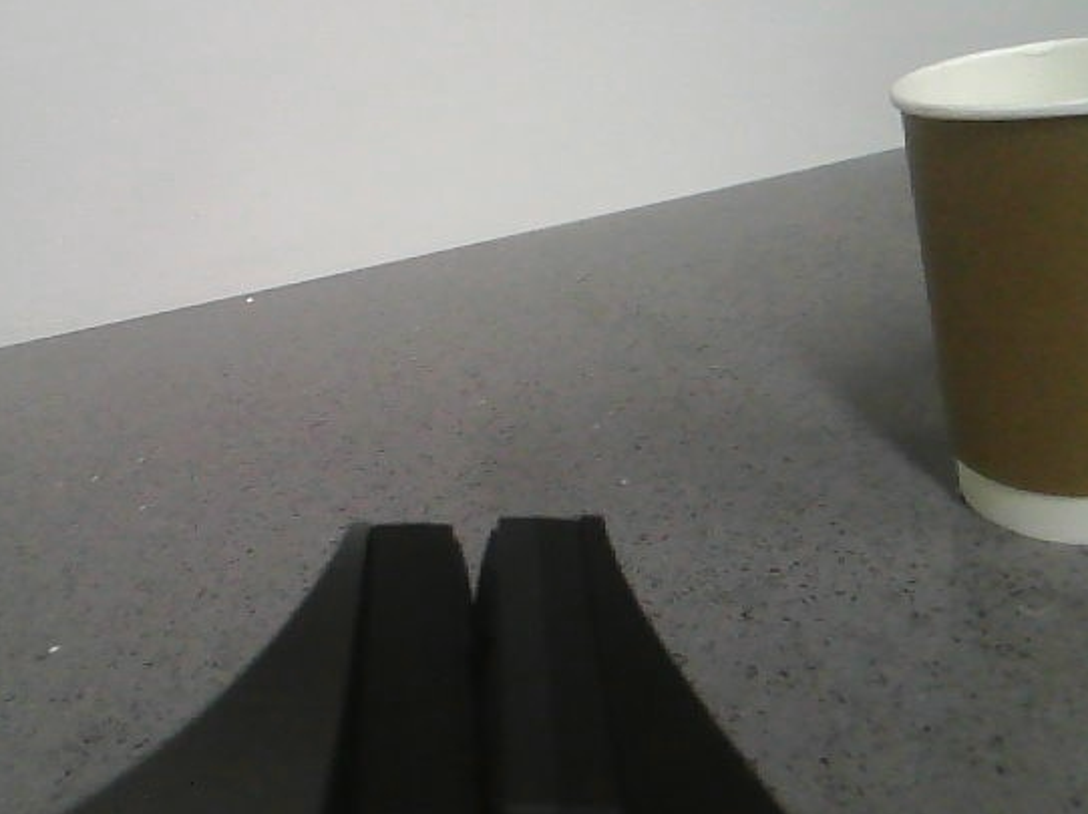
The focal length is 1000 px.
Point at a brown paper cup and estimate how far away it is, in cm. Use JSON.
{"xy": [1022, 133], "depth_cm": 24.5}
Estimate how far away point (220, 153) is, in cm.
68.6
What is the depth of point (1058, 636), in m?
0.26
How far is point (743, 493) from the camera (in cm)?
34.4
